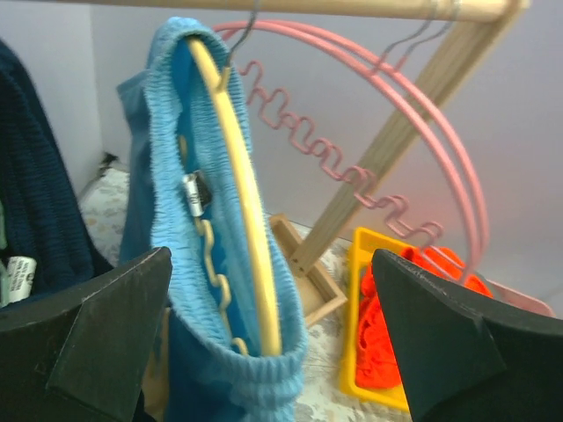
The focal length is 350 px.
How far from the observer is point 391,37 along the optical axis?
0.532 m

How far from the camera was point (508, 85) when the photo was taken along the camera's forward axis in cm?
56.1

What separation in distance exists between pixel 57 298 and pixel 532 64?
2.258 ft

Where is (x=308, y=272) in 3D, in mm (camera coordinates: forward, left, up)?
(729, -71, -122)

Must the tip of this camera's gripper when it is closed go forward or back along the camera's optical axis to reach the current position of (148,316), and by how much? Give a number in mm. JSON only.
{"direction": "back", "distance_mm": 26}

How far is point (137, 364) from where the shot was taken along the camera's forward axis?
11.4 cm

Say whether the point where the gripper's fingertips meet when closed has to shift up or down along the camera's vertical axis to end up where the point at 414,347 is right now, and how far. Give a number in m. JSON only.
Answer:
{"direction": "down", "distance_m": 0.024}

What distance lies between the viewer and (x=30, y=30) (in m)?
0.450

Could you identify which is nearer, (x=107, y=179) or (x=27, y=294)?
(x=27, y=294)

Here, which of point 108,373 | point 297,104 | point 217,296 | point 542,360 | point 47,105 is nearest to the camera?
point 542,360

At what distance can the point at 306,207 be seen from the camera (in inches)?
32.62

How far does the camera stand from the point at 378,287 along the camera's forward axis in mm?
143

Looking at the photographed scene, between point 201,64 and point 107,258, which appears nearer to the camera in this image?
point 201,64

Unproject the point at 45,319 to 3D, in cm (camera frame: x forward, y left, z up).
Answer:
(7.2, 4.8, -2.2)

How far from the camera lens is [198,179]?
282 mm

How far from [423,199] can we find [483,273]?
0.329m

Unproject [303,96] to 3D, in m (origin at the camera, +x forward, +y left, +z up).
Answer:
(0.626, -0.053, 0.214)

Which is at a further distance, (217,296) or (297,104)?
(297,104)

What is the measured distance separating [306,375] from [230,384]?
0.468 meters

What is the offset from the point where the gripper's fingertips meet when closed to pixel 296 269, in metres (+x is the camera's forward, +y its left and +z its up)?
(0.590, -0.047, -0.100)

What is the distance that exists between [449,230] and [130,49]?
2.535 ft

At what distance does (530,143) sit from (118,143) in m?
0.835

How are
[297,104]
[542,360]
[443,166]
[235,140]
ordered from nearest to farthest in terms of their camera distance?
[542,360] → [235,140] → [443,166] → [297,104]

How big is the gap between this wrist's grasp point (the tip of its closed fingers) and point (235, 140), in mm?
90

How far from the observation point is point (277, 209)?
84.5 cm

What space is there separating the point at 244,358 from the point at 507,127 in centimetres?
65.2

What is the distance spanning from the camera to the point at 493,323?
0.232 feet
